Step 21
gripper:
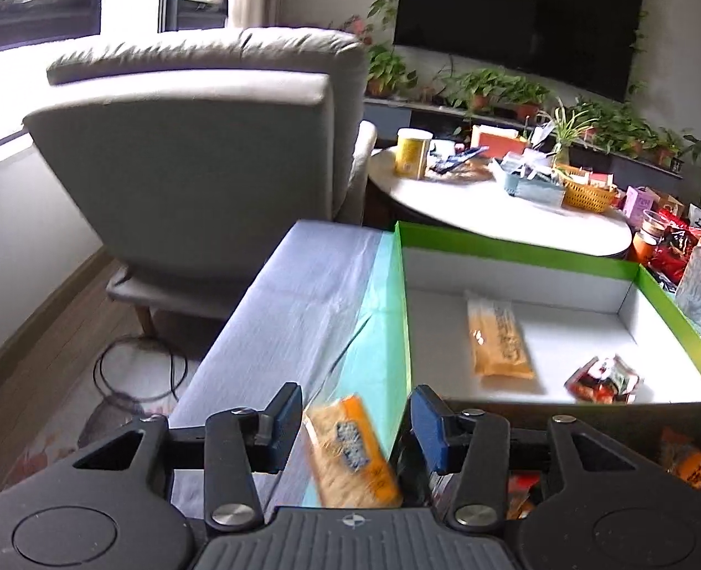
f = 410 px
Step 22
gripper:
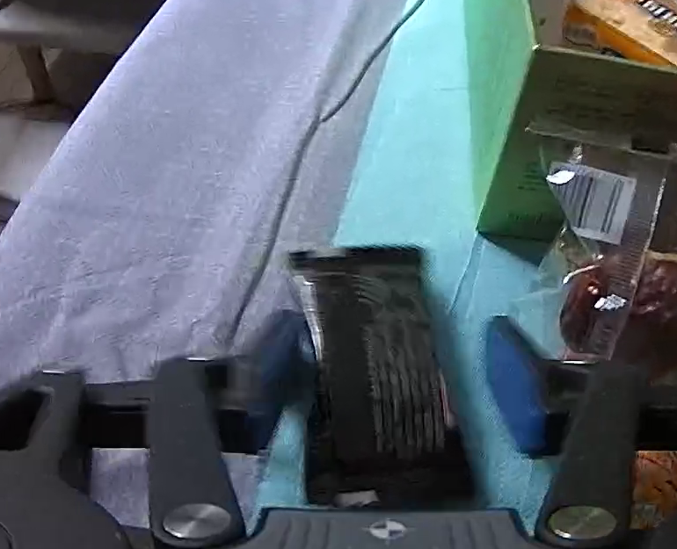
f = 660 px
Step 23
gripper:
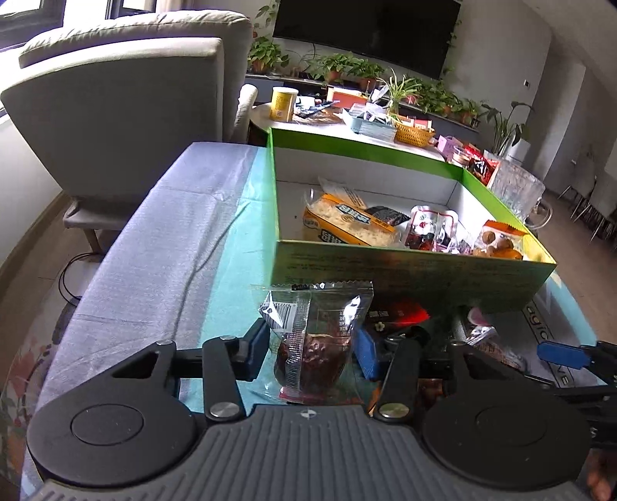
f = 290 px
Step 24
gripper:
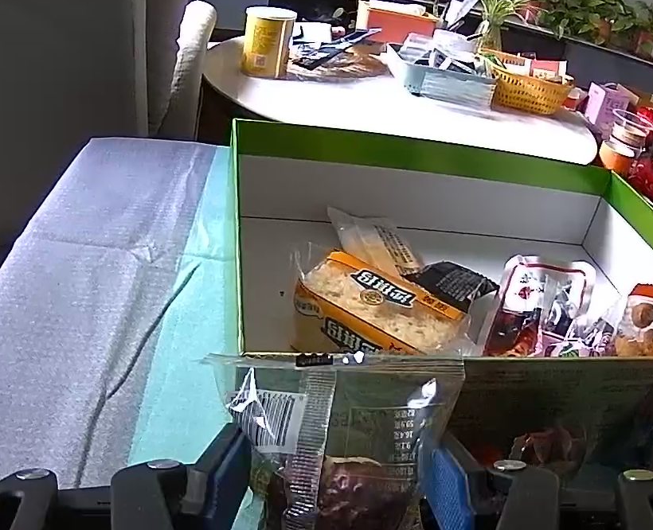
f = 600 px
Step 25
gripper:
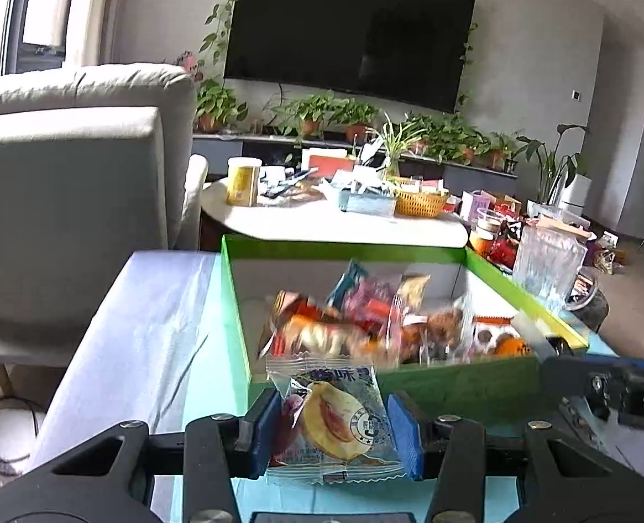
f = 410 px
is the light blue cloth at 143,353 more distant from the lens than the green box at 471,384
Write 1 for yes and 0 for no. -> 1
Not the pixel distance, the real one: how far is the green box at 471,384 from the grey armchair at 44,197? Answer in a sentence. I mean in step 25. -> I get 61.8 cm.
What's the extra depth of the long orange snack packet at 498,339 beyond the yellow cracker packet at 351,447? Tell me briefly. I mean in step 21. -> Approximately 13.5 cm.
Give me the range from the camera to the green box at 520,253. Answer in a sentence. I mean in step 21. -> The camera is 37.9 cm from the green box at 520,253.
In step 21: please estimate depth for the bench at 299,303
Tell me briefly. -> About 37.3 cm from the camera.
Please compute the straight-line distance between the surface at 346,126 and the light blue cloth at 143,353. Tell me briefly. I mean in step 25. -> roughly 245.6 cm
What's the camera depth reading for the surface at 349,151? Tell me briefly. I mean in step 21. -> 71.6 cm from the camera.
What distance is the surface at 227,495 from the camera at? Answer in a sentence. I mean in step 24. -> I'd estimate 11.0 cm.
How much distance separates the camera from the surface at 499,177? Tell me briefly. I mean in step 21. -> Maybe 102.8 cm.
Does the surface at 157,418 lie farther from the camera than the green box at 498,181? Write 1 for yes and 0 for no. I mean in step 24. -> 0
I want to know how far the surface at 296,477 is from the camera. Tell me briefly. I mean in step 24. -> 12.9 cm from the camera.
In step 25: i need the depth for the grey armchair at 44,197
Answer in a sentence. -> I'd estimate 52.6 cm.
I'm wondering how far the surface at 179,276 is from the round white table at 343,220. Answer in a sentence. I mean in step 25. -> They're about 63.7 cm apart.
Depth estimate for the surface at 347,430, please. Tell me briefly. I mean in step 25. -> About 13.5 cm from the camera.
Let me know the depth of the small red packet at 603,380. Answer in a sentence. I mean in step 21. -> The small red packet at 603,380 sits about 29.3 cm away.
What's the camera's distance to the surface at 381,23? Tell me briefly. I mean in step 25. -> Somewhere near 241.7 cm.
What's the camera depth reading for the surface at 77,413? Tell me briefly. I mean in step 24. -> Estimated at 23.5 cm.
